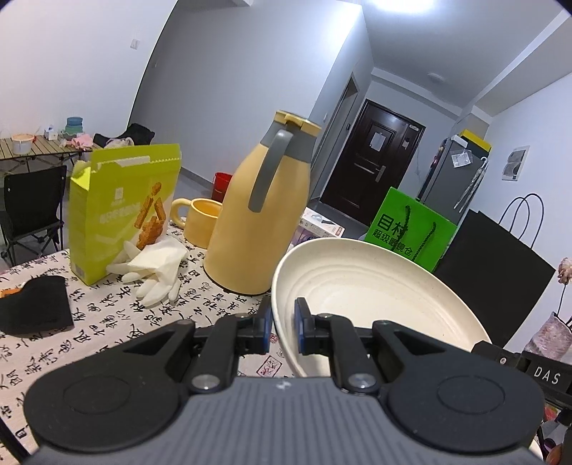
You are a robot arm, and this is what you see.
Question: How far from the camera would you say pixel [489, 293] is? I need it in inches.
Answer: ~18.7 in

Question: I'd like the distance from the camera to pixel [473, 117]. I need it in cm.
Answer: ~288.3 cm

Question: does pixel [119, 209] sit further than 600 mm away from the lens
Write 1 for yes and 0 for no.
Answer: 0

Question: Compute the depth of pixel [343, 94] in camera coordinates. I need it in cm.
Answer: ~337.2 cm

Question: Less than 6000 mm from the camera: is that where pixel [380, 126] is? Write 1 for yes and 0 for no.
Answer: 1

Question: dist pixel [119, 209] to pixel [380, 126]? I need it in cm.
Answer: ~508.1 cm

